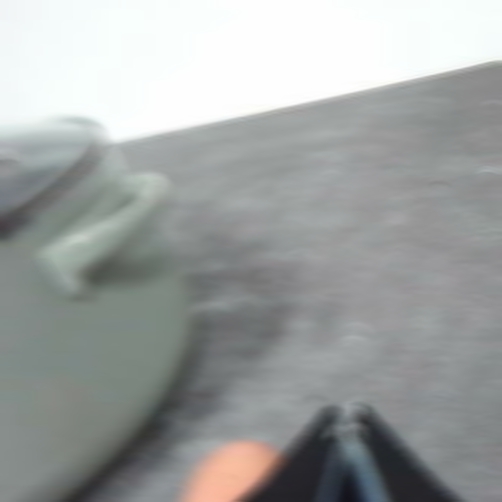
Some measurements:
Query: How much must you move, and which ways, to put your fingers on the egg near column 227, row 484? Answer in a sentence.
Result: The move that takes the tool tip to the egg near column 227, row 484, in its own frame, is 5 cm to the left, 9 cm down and 10 cm forward.
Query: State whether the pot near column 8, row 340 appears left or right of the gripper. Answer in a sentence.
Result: Relative to my fingers, the pot near column 8, row 340 is on my left.
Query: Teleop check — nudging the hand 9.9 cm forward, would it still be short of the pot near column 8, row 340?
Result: yes
